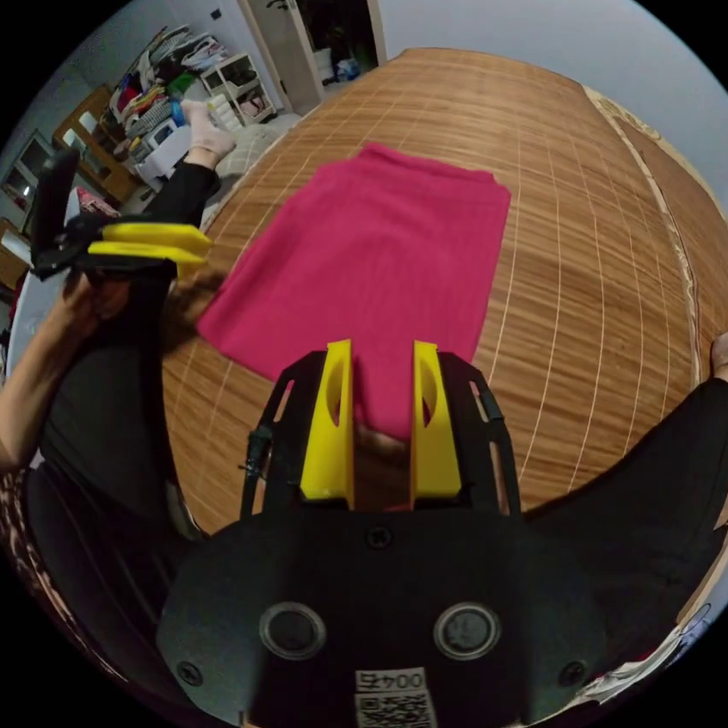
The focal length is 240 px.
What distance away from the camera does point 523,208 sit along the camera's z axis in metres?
0.26

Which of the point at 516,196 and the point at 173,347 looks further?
the point at 173,347

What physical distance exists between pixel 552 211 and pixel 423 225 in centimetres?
22.7

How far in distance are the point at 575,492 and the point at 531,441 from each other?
9.8cm

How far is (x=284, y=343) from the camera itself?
268 mm

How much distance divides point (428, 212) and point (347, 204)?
0.11 meters

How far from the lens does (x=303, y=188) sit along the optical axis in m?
0.30

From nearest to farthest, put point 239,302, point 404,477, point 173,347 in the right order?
point 404,477, point 239,302, point 173,347

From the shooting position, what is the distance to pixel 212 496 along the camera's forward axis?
272mm

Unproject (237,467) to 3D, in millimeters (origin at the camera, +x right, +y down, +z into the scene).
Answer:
(-164, 133, 270)

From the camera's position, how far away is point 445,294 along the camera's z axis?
24.0 cm

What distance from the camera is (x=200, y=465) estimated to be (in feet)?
0.92

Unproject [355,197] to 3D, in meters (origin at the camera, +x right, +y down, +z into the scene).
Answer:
(-0.014, -0.229, 0.285)

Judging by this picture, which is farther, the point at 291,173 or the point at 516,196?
the point at 291,173

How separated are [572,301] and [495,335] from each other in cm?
12.7

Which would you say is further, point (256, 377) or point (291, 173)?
point (291, 173)

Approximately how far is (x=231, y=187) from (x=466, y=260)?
638 mm

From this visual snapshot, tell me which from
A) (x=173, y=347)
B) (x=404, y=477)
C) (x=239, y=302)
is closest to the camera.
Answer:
(x=404, y=477)

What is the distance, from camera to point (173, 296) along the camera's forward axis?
0.35m

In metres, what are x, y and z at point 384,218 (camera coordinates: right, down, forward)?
(0.024, -0.186, 0.273)

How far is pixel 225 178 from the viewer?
49.6 centimetres

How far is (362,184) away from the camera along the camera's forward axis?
0.937ft

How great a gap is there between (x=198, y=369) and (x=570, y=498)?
51.5 cm
